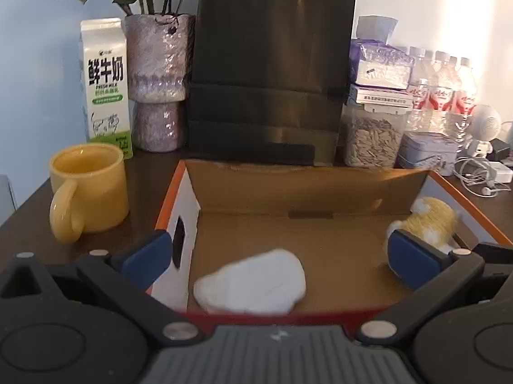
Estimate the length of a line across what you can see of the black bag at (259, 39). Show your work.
Physical size ≈ 24.7 cm
Edges: (196, 33), (348, 48)
Size in pixels = √((348 − 196)² + (48 − 33)²) = 153 px
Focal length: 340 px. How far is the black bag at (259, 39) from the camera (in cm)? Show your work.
Depth = focal length × physical size / size in pixels = 340 × 24.7 / 153 = 54.9 cm
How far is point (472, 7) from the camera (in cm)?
61.0
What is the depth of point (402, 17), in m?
0.619
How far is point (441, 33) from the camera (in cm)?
63.2
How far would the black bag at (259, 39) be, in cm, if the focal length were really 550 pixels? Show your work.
Depth = focal length × physical size / size in pixels = 550 × 24.7 / 153 = 88.8 cm
